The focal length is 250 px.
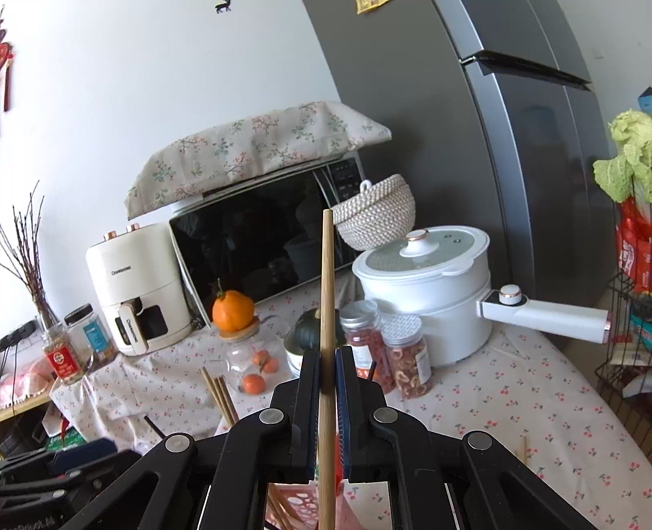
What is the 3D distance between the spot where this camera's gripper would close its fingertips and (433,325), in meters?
0.33

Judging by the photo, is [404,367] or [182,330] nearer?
[404,367]

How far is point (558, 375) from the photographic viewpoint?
33.0 centimetres

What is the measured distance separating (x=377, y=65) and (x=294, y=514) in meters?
0.97

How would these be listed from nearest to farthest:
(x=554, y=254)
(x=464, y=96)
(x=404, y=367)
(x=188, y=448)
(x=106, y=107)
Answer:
(x=188, y=448) < (x=404, y=367) < (x=464, y=96) < (x=554, y=254) < (x=106, y=107)

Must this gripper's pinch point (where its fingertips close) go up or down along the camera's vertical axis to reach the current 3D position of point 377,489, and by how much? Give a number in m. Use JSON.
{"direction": "down", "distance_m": 0.221}

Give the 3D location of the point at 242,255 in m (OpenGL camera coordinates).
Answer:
(-0.183, 0.042, -0.633)

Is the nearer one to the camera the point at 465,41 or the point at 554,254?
the point at 465,41

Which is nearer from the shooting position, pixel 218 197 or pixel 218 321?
pixel 218 321

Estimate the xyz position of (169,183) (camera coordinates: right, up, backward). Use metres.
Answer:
(-0.307, 0.176, -0.509)

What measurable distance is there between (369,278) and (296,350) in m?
0.19

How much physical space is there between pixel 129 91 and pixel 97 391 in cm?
91.3

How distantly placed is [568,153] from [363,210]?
64.3 cm

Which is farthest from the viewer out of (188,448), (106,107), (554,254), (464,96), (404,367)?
(106,107)

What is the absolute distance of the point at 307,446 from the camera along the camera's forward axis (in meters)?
0.07

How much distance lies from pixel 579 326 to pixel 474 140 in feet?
1.48

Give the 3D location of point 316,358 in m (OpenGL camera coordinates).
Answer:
(-0.004, -0.033, -0.115)

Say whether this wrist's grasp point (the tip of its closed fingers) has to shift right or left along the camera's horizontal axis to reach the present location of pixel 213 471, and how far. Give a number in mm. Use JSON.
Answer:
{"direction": "left", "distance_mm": 30}

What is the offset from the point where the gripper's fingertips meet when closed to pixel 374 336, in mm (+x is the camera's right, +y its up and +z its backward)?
(66, -51, -292)

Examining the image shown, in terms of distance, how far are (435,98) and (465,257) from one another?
17.32 inches

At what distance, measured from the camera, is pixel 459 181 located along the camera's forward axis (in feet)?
2.13

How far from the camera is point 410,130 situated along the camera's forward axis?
0.72 meters

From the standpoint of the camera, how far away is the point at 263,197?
0.62 m

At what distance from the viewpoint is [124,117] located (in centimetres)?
71.6

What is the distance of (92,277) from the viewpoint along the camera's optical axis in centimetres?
58.2

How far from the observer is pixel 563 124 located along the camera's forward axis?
56.2 cm

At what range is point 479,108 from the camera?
1.642 feet
